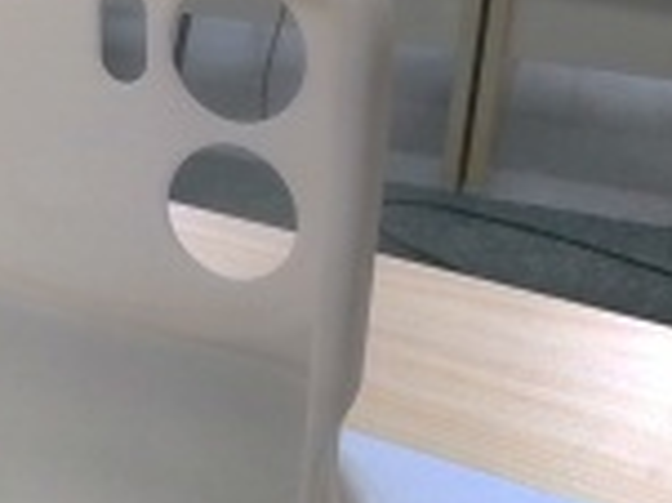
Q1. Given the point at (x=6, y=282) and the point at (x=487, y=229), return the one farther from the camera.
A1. the point at (x=487, y=229)

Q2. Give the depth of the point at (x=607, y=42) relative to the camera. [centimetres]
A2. 133.0 cm

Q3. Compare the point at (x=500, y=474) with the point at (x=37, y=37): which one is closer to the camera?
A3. the point at (x=37, y=37)

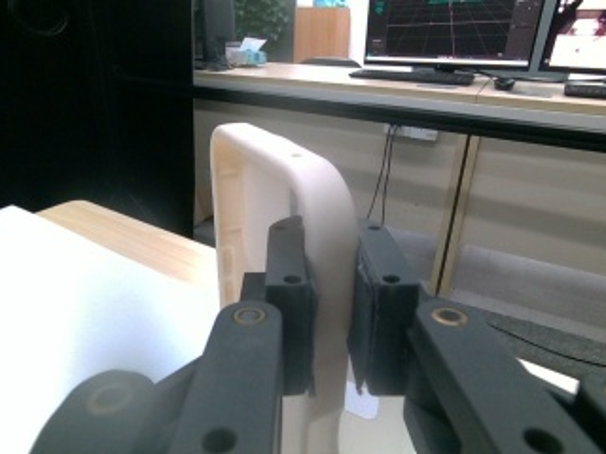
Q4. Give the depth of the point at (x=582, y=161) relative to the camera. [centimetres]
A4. 115.5 cm

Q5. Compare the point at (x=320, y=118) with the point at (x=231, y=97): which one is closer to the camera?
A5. the point at (x=231, y=97)

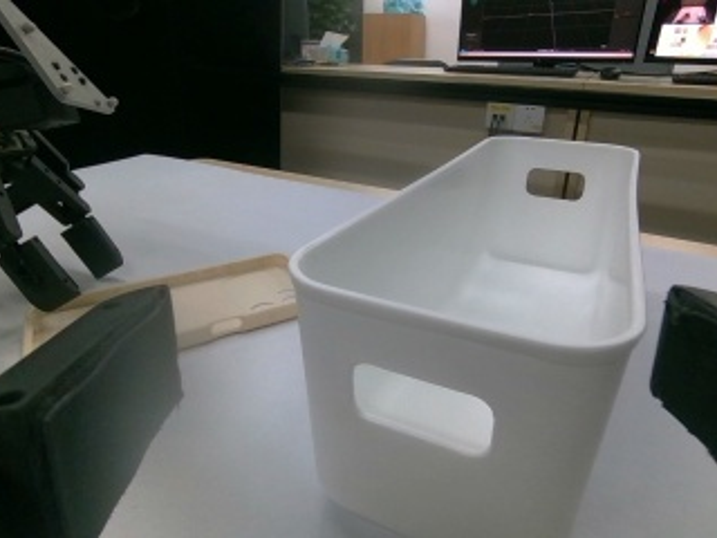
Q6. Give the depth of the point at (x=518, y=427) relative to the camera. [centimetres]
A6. 12.0 cm

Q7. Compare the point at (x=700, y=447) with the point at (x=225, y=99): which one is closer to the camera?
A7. the point at (x=700, y=447)

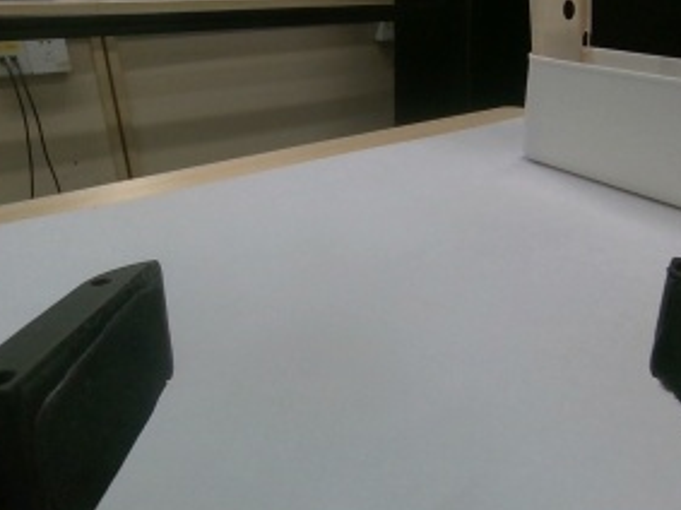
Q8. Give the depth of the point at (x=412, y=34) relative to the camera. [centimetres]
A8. 140.1 cm

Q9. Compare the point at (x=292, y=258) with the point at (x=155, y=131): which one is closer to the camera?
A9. the point at (x=292, y=258)

